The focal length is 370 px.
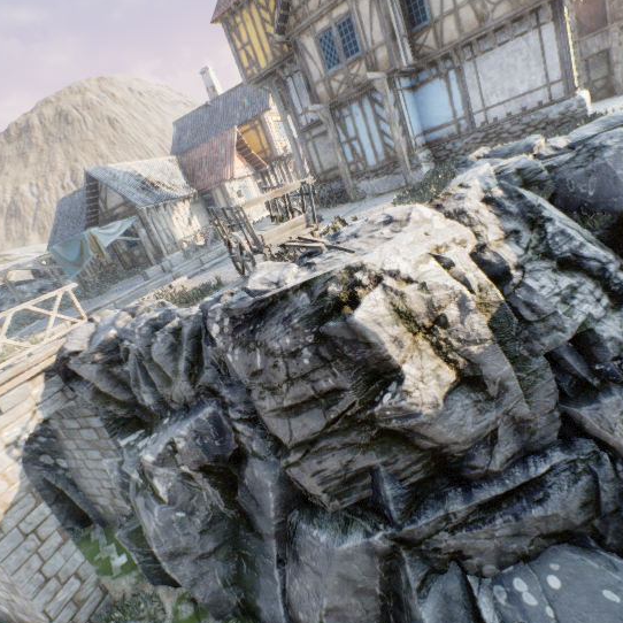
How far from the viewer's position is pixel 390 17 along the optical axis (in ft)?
39.3

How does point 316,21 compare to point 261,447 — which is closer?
point 261,447

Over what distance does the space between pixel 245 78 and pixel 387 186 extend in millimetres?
9467

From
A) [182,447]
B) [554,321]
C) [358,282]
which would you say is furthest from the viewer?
[182,447]

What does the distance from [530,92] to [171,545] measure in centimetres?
1677

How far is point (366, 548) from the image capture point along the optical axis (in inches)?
261

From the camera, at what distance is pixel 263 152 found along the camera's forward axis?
1069 inches

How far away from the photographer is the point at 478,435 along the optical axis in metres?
6.31

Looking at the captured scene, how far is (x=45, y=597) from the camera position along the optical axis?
8.15 metres

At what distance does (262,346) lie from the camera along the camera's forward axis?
6.08m

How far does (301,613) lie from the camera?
7.48m

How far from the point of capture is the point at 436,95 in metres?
13.9

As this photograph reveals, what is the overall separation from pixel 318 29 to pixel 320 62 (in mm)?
1083

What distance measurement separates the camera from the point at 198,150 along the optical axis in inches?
984

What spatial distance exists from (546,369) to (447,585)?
4.23 metres

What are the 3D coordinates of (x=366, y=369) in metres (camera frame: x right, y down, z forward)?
(0.86, 0.91, 5.94)

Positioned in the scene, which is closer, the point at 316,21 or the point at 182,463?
the point at 182,463

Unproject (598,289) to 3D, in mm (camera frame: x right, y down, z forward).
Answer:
(5068, -417, 6655)

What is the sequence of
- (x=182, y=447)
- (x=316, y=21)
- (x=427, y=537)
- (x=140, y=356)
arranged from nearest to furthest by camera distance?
1. (x=427, y=537)
2. (x=182, y=447)
3. (x=140, y=356)
4. (x=316, y=21)

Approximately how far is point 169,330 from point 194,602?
6762 millimetres

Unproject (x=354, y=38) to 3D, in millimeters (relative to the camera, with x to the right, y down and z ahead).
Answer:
(1561, -9978, 12882)

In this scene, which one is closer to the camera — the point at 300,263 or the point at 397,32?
the point at 300,263

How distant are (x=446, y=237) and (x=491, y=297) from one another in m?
1.23
